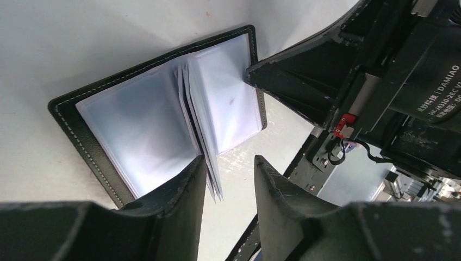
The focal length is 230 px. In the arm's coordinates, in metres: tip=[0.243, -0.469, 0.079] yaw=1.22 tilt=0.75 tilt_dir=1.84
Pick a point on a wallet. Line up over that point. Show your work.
Wallet: at (173, 111)
Where the gripper would land: (185, 126)
Offset right in the image ≈ -0.008 m
Offset up in the image ≈ 0.015 m
Image right, in the arm's axes = (cos(yaw), sin(yaw)) = (cos(1.22), sin(1.22)) = (0.344, 0.939)
Image up, in the arm's axes = (-sin(yaw), cos(yaw)) = (-0.939, 0.344)
Move = offset right * image right + offset up * image up = -0.008 * (0.344, 0.939) + 0.015 * (-0.939, 0.344) = (-0.017, -0.002) m
New position = tip + move = (0.243, -0.469) + (-0.017, -0.002) = (0.226, -0.471) m
Distance to move = sqrt((-0.017)^2 + (-0.002)^2) = 0.017 m
Lined up before moving (within 0.02 m)? 0.017 < 0.02, so yes
